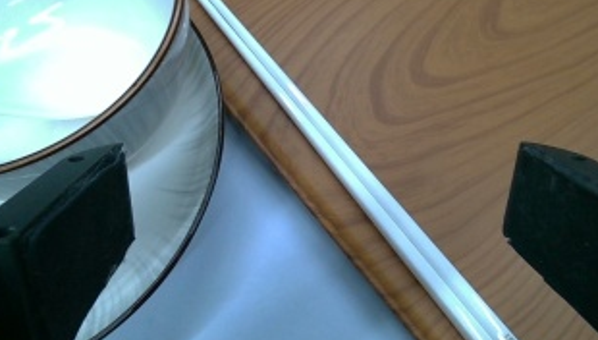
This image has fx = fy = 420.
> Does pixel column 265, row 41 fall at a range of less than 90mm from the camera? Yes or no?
No.
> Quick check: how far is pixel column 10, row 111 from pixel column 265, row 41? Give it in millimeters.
~111mm
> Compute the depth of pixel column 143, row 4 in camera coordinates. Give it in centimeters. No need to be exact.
Pixel column 143, row 4 sits about 16cm away.
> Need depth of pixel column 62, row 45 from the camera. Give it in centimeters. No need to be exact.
Approximately 17cm.
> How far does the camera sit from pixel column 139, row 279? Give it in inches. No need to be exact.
About 6in.
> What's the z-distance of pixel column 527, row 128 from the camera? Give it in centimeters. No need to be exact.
It's 19cm away.
